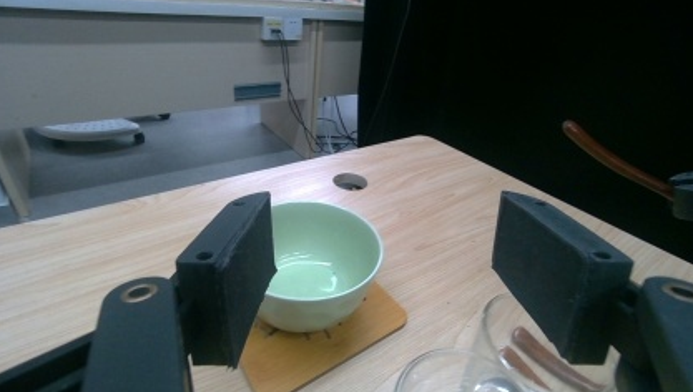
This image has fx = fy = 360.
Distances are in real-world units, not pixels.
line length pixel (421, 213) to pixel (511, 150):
41.8in
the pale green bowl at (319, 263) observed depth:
13.4in
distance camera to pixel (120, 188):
57.9in
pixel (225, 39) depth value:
53.6in
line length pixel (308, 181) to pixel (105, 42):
43.0in
